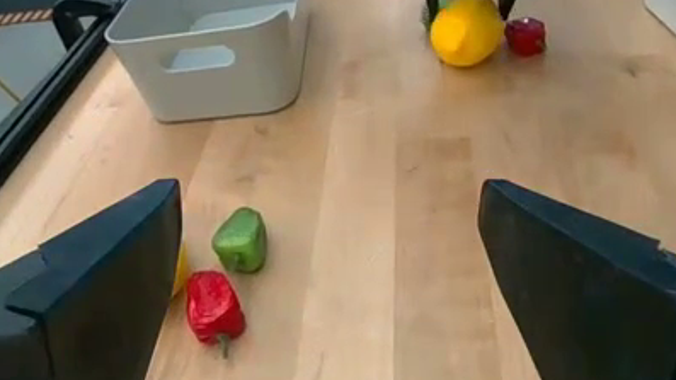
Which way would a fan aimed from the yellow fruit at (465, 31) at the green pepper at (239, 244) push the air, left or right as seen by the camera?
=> Left.
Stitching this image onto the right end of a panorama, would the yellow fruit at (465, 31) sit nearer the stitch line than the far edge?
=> No.
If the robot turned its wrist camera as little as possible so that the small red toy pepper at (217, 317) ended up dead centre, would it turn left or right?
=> Left.
